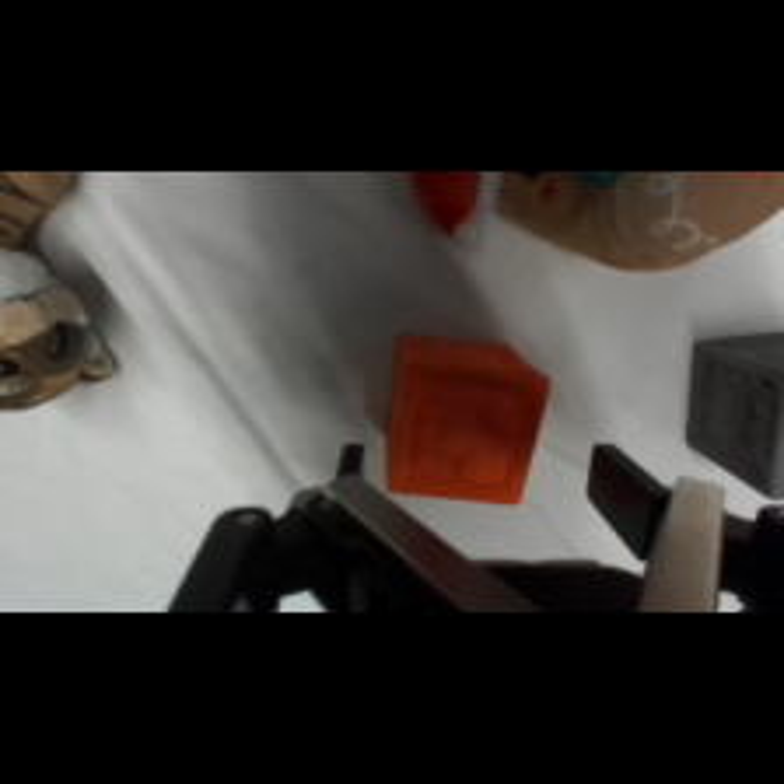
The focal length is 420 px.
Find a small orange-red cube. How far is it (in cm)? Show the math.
Pixel: (463, 421)
Edges: (391, 412), (537, 430)
Apparent span = √((537 − 391)² + (430 − 412)²) = 147 px
Physical span ≈ 5.7 cm
Distance from the camera = focal length × physical span ÷ apparent span = 420 × 5.7 ÷ 147 = 16.3 cm
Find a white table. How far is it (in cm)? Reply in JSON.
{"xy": [211, 439], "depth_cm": 21.7}
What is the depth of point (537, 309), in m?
0.199
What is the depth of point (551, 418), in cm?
21.6
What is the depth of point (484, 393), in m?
0.159
